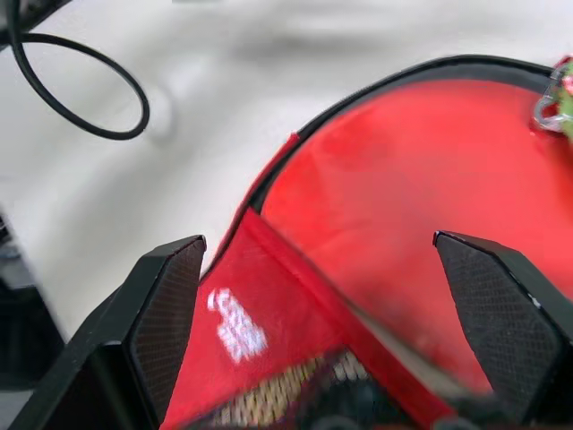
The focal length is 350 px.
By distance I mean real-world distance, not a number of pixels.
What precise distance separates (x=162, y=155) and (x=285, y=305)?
159 millimetres

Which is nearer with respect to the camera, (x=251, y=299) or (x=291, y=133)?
(x=251, y=299)

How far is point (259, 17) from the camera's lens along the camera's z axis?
31.8 centimetres

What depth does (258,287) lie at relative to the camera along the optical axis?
176 millimetres

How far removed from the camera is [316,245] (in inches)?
7.18

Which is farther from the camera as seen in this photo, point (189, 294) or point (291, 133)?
point (291, 133)

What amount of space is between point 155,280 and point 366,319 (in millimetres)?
116

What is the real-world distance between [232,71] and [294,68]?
55mm

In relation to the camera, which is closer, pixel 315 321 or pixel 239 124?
pixel 315 321

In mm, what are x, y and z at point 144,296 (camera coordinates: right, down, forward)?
(-26, 15, 66)

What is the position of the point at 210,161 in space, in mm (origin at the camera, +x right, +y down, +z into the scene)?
(-50, -37, 247)

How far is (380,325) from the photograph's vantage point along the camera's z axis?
158 mm

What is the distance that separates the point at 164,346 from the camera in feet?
0.236

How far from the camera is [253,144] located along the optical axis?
0.241 m

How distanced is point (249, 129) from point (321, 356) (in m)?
0.162

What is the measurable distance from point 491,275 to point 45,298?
26.1 centimetres

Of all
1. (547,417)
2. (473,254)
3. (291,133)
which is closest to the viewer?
(547,417)

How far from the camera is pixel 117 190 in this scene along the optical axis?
0.854ft

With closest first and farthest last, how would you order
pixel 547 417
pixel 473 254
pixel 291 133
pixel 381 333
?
pixel 547 417, pixel 473 254, pixel 381 333, pixel 291 133

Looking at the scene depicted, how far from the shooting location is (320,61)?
0.862ft

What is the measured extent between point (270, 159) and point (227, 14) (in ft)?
0.653

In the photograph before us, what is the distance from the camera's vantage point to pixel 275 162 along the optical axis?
21.9cm

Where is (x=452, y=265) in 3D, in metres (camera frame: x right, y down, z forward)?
(0.046, 0.014, 0.096)
